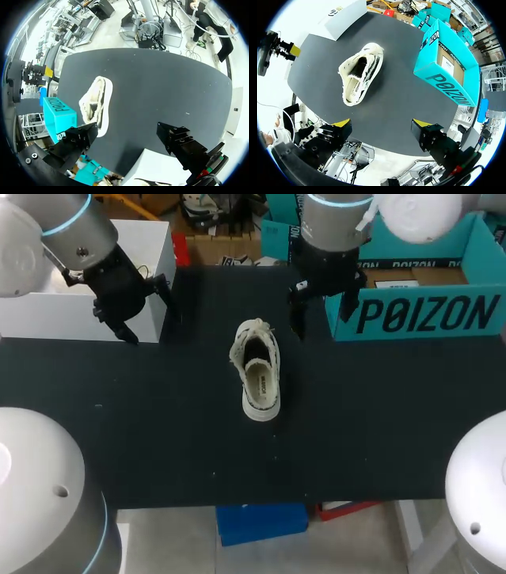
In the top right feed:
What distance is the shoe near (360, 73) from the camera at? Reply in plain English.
Relative to the camera, the shoe near (360, 73) sits at a depth of 257 millimeters.
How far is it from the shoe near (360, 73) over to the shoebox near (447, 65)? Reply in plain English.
From the shoe near (360, 73) to the shoebox near (447, 65) it is 467 millimeters.
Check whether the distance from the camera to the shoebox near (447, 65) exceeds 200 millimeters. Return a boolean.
True
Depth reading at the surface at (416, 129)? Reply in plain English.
The depth of the surface at (416, 129) is 94 millimeters.
